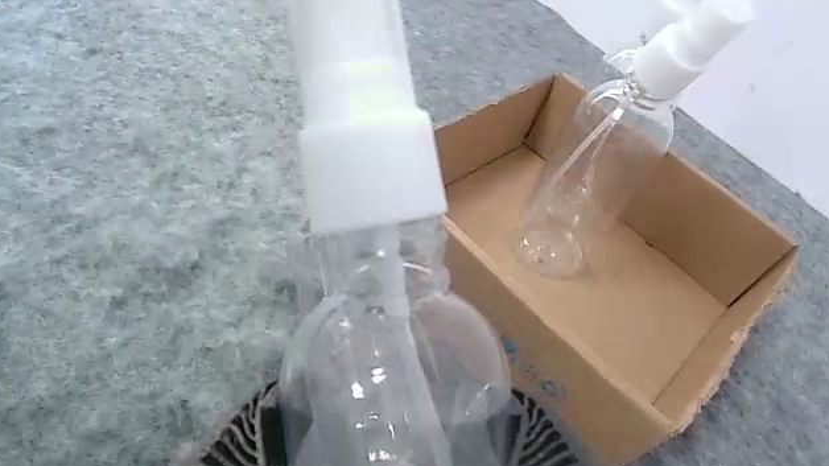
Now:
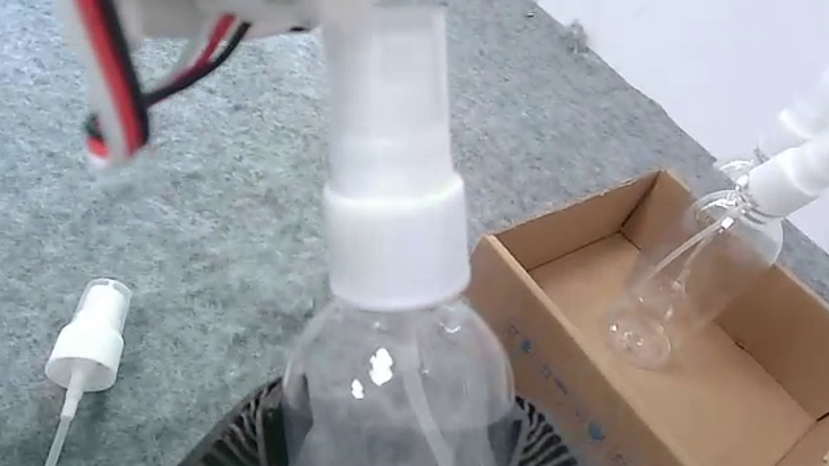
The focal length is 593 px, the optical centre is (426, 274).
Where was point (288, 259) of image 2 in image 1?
[166, 210]
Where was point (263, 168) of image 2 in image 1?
[128, 115]
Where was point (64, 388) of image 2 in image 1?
out of view
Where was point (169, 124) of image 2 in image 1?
[12, 77]
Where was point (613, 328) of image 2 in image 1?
[524, 242]
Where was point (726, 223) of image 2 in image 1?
[617, 115]
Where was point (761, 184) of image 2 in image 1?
[644, 66]
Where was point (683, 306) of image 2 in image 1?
[589, 210]
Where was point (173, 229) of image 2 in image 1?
[28, 191]
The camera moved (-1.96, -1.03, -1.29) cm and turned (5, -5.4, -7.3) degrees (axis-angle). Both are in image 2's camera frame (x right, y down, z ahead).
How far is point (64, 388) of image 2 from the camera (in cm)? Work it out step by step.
Same point in image 1: out of view, so can't triangulate
Depth ≈ 22.5 cm
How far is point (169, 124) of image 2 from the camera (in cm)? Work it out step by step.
Same point in image 1: (12, 77)
Lens distortion: small
With the camera's turn undone = (12, 77) rotated by (-5, 5.4, 7.3) degrees = (122, 99)
Shift in x = 122 - 169 = -47 px
Pixels from centre = 122 - 426 = -304 px
Depth = (focal length × move right - pixels from centre × move ahead) / shift = (593 × (-1.96) - (-304) × (-1.29)) / (-47) = (-1162.28 - 392.16) / (-47) = -1554.44 / (-47) = 33.1 cm
